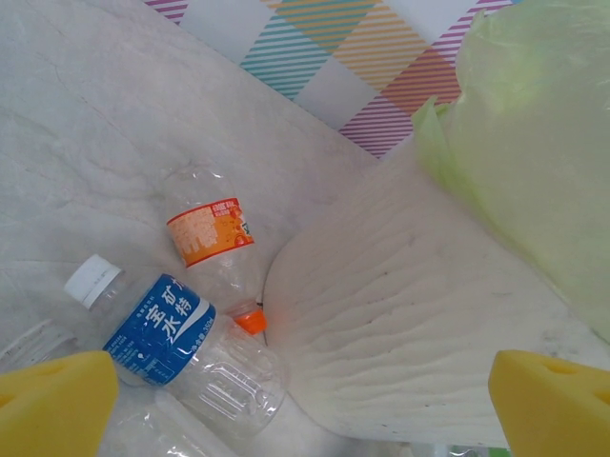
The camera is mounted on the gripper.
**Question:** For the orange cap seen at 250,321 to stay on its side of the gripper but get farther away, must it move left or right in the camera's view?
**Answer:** left

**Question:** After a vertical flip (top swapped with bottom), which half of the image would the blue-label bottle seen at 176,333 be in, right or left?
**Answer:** left

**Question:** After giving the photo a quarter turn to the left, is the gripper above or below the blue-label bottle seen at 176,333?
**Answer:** above

